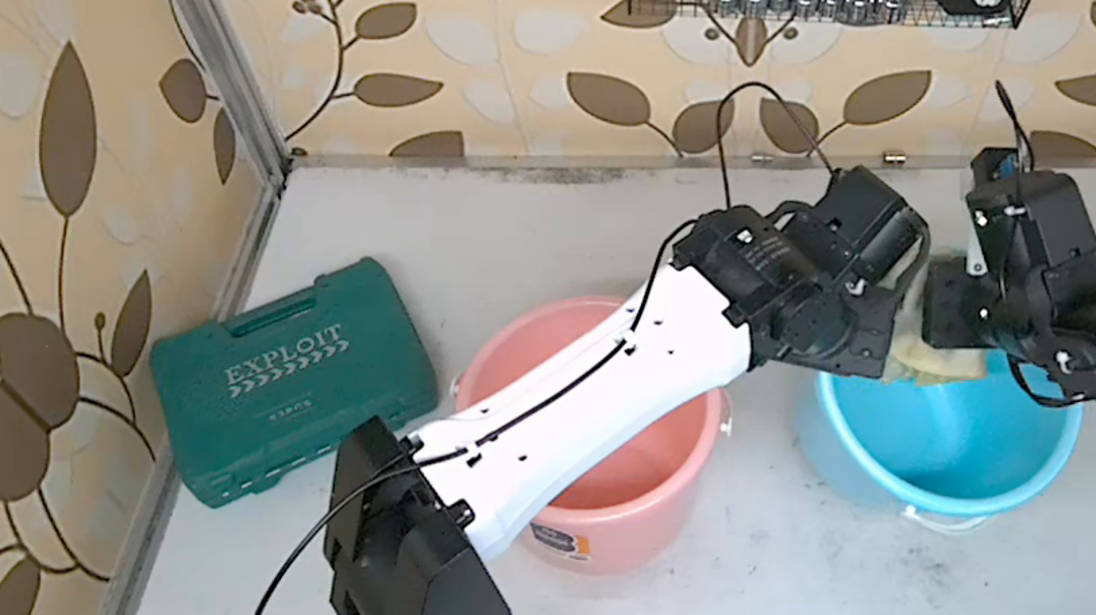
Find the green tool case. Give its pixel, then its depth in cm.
(251, 398), 96.2 cm
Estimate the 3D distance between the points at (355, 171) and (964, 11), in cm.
73.9
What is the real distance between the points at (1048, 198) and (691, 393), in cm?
24.5
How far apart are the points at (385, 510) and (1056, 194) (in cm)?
42.4
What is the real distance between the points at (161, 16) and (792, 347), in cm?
84.3
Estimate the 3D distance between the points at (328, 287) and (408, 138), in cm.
26.9
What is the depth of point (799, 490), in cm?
95.3
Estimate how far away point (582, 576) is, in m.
0.892
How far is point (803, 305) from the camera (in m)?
0.542
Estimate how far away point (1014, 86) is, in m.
1.170
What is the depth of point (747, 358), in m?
0.534
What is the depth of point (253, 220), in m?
1.235
